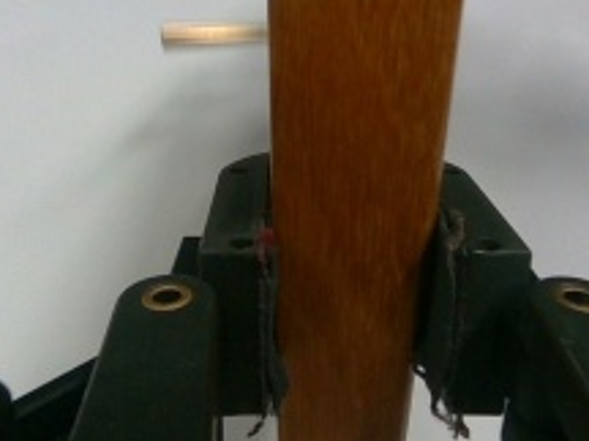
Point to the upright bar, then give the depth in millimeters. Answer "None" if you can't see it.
(366, 63), 71 mm
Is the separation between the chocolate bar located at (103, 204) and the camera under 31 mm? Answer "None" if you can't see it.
None
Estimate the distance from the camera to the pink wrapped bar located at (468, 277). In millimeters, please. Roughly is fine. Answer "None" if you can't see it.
None
